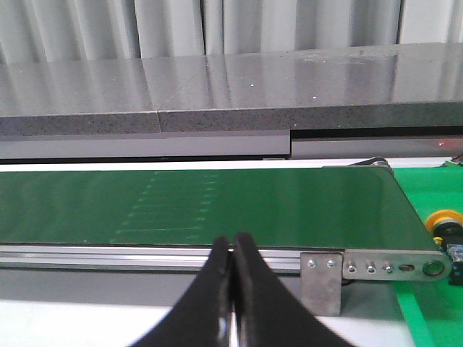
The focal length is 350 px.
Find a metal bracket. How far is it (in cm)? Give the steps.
Position in the image: (320, 267)
Opposite edges: (301, 284), (341, 284)
Apparent span = 341 - 301 = 40 px
Real span ≈ 3.3 cm
Distance = focal length * real span / apparent span = 350 * 3.3 / 40 = 28.9 cm
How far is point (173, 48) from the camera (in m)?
1.05
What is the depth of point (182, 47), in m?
1.03
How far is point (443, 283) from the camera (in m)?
0.33
